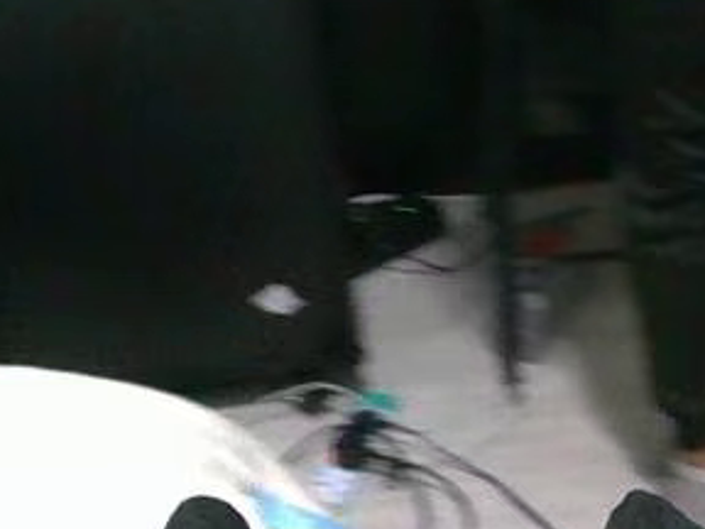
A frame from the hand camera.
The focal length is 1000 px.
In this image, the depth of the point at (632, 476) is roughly 119.8 centimeters.
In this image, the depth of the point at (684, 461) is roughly 110.9 centimeters.
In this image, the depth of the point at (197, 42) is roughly 106.6 centimeters.
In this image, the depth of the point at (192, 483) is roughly 58.8 centimeters.
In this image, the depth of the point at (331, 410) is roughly 133.9 centimeters.
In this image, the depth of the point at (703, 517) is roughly 105.5 centimeters.
